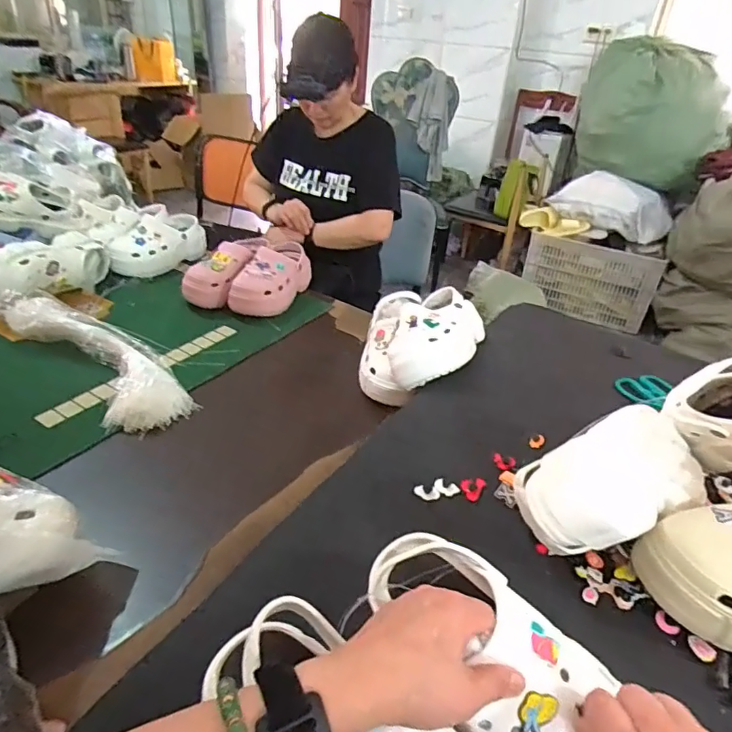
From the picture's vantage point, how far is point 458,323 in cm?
85.0

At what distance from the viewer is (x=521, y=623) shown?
0.374m

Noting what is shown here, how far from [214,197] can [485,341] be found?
5.845 ft

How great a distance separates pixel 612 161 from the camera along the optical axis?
2532 millimetres

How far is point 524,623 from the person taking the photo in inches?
14.76

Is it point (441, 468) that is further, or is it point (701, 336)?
point (701, 336)

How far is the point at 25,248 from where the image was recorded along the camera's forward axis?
1006 millimetres

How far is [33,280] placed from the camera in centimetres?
101.4

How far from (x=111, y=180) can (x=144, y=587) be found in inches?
74.73

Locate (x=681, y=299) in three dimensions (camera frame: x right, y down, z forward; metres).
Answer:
(1.380, -0.293, 2.289)

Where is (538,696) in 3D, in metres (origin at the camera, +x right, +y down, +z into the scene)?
(0.115, 0.220, 0.349)

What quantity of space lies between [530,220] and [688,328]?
2.872ft

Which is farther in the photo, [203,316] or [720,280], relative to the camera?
[720,280]

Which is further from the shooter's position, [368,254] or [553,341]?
[368,254]

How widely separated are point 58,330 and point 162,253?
1.296 ft

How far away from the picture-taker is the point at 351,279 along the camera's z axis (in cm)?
144.7

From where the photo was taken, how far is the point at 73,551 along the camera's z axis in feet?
1.824

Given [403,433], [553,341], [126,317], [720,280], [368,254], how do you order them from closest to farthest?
[403,433], [553,341], [126,317], [368,254], [720,280]

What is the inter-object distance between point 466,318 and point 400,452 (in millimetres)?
283

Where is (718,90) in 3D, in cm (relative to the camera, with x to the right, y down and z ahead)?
(152.7, -119.4, 226.9)

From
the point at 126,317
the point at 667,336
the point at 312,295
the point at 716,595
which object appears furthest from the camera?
the point at 667,336

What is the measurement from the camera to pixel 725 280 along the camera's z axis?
2133 mm

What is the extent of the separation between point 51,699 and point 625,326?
8.676 ft
